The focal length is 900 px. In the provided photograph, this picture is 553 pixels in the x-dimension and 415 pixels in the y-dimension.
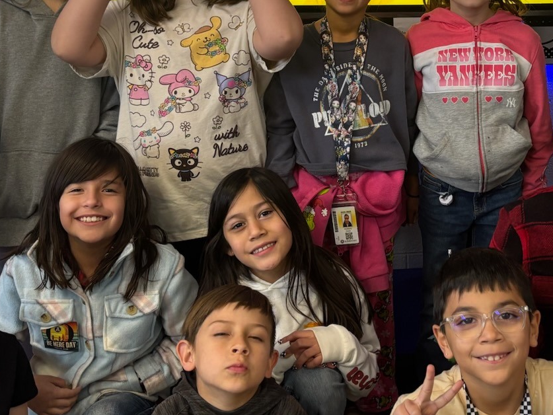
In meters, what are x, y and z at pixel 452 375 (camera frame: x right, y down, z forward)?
(0.30, 0.28, 1.53)

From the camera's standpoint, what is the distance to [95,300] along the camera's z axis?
6.51 ft

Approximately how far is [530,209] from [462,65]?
1.91 ft

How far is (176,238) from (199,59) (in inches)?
16.5

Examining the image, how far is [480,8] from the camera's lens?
221 centimetres

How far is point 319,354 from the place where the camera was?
1.94m

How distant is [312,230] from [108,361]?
1.86ft

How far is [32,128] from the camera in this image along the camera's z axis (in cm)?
223

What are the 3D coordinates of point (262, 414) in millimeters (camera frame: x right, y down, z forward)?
(-20, 371, 1704)

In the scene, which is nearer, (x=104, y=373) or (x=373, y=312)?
(x=104, y=373)

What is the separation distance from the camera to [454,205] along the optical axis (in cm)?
231

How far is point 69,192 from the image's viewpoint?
1.92 metres

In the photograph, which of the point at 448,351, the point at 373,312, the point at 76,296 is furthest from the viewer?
the point at 373,312

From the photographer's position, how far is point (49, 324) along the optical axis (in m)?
1.98

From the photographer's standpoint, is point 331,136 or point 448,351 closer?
point 448,351

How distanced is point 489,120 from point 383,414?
0.86m

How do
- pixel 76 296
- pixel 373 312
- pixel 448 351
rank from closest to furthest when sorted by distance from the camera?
pixel 448 351 < pixel 76 296 < pixel 373 312

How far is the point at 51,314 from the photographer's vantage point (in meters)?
1.98

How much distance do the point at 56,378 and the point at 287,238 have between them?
557 millimetres

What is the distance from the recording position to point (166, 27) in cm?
212

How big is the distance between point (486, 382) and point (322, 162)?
90 cm

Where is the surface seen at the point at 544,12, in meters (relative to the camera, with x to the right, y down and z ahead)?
(0.88, -0.64, 2.82)

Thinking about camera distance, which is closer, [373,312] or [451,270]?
[451,270]
